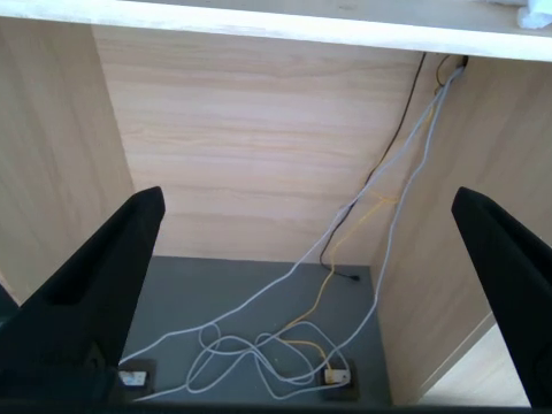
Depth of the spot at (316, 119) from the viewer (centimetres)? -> 90.8
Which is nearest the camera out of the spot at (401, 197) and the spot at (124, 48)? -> spot at (124, 48)
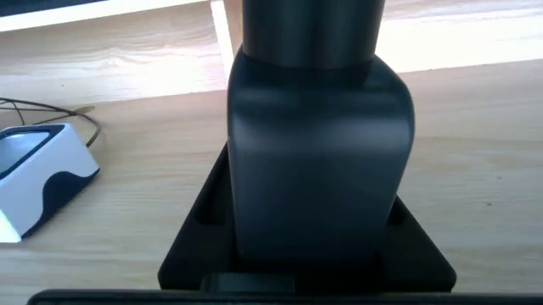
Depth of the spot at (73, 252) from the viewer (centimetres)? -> 24.3
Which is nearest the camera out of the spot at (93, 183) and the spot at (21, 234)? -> spot at (21, 234)
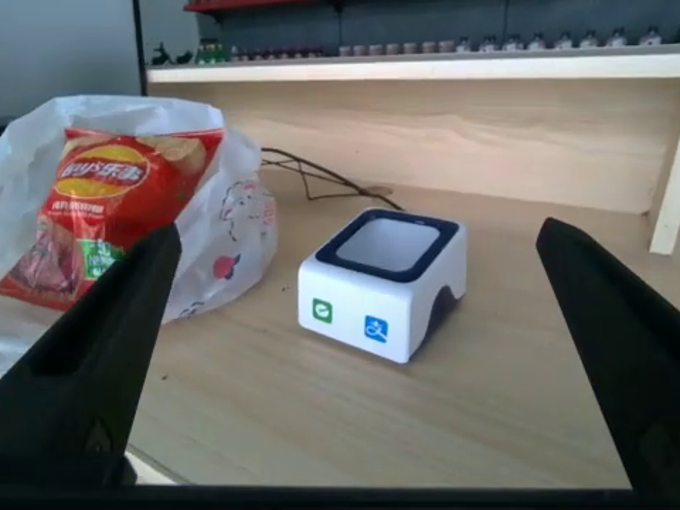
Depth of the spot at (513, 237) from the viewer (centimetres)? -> 52.4
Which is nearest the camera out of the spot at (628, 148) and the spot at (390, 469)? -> spot at (390, 469)
